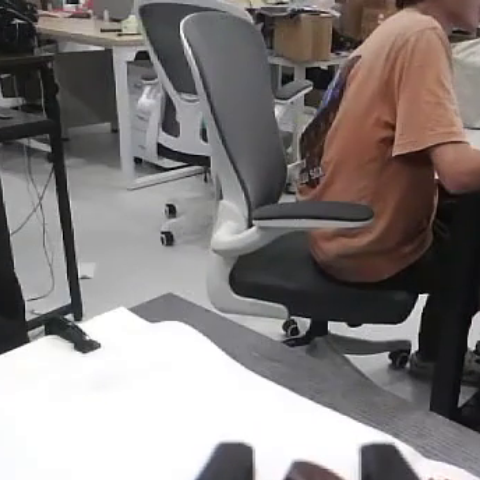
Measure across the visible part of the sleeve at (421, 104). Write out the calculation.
Physical span: about 20.6 cm
Edges: (409, 38), (429, 147)
Span in the image = sqrt((429 - 409)^2 + (147 - 38)^2) = 111 px
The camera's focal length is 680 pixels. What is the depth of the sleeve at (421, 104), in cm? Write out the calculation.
Depth = focal length * physical span / span in the image = 680 * 20.6 / 111 = 126.2 cm
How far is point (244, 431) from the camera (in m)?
0.595
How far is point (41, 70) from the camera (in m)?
1.859
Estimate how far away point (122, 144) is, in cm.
338.4
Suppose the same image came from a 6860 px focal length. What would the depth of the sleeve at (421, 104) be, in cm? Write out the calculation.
Depth = focal length * physical span / span in the image = 6860 * 20.6 / 111 = 1273.1 cm
